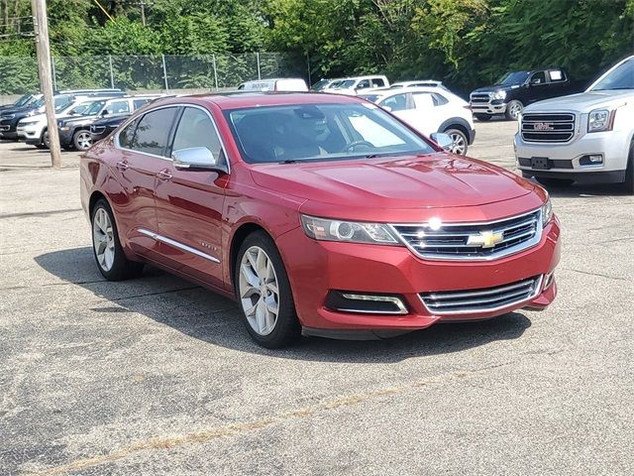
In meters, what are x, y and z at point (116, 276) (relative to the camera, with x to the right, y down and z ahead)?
(-1.74, 0.33, 7.91)

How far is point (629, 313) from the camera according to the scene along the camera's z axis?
19.9 ft

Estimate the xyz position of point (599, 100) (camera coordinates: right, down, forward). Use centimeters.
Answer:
(357, -173, 1150)

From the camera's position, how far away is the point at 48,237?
10727mm

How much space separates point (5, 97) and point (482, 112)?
23.9m

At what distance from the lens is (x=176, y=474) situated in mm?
3896

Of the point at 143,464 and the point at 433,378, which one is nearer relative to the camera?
the point at 143,464

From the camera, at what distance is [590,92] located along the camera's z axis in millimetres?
12469

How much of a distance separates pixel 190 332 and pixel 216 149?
1276mm

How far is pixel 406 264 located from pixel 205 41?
50.5 meters

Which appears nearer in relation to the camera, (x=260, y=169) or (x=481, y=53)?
(x=260, y=169)

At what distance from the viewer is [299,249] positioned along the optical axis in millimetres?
5203

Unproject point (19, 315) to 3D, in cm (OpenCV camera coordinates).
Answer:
(-223, 58, 684)

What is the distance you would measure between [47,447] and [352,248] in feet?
6.27

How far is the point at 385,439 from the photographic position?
4.15 m

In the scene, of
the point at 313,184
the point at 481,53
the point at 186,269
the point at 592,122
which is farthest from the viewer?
the point at 481,53

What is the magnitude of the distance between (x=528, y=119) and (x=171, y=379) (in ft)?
27.3

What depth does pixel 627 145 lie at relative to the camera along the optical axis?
11281 millimetres

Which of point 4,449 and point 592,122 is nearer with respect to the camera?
point 4,449

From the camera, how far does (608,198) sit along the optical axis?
37.7ft

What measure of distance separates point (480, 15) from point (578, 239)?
35.7 meters

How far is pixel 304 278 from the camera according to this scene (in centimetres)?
520

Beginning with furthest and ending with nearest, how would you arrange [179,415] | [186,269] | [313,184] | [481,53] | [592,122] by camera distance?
1. [481,53]
2. [592,122]
3. [186,269]
4. [313,184]
5. [179,415]
